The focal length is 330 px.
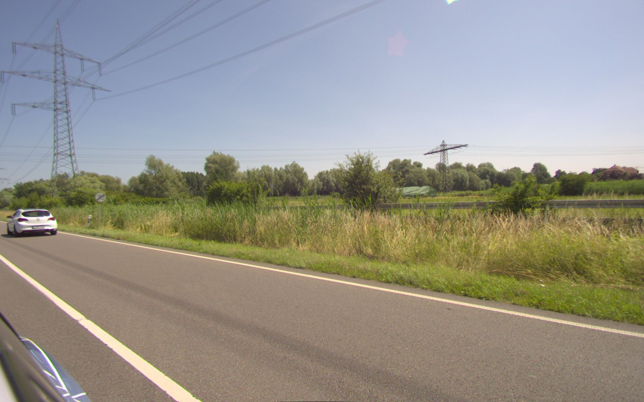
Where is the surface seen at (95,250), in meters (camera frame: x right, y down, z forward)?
(-7.84, 1.73, 11.84)

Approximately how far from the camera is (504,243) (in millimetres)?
7840

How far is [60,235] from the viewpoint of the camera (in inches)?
676

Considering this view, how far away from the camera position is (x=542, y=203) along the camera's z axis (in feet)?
43.4

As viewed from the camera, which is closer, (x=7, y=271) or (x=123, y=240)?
(x=7, y=271)

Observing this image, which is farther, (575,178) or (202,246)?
(575,178)

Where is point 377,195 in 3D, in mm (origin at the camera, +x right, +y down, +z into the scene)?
(3343, -215, 18449)

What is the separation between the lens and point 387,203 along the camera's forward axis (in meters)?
19.1

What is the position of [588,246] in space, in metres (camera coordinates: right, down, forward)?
(5.04, 0.84, 6.21)

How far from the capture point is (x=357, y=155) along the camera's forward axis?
1873 cm

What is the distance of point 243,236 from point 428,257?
7.02 meters

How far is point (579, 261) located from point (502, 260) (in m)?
1.22

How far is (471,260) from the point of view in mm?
7367

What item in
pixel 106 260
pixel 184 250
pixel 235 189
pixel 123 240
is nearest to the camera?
pixel 106 260

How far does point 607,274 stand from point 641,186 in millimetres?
71505

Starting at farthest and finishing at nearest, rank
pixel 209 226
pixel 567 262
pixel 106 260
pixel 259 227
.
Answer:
pixel 209 226, pixel 259 227, pixel 106 260, pixel 567 262

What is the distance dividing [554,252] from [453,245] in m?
2.23

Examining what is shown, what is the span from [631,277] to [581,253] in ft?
2.56

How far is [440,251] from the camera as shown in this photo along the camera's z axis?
25.3ft

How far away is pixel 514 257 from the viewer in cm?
668

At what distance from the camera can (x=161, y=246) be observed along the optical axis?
1245 cm

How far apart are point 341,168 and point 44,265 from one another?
14193 mm

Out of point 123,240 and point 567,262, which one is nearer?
point 567,262
